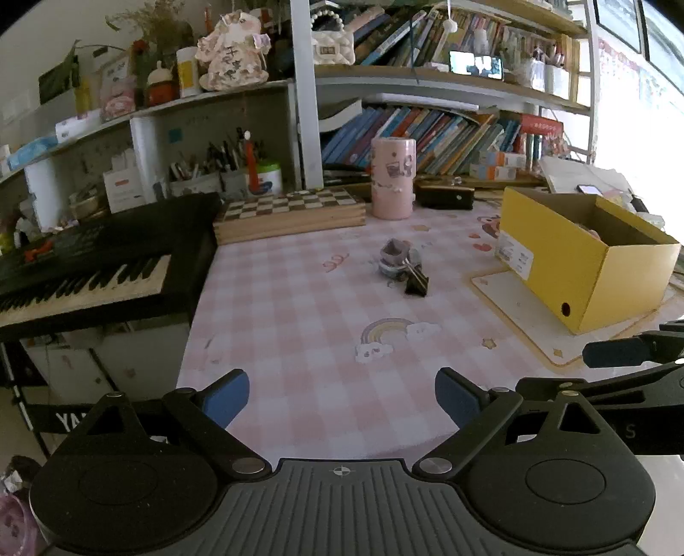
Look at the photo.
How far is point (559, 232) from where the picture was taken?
32.3 cm.

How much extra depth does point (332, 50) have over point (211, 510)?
50.5 cm.

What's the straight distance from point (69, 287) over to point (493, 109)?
122.1 cm.

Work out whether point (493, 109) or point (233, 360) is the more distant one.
Point (493, 109).

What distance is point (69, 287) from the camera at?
44.8 cm.

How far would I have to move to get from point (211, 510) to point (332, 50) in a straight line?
76.5 cm.

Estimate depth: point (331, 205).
58.8 cm.

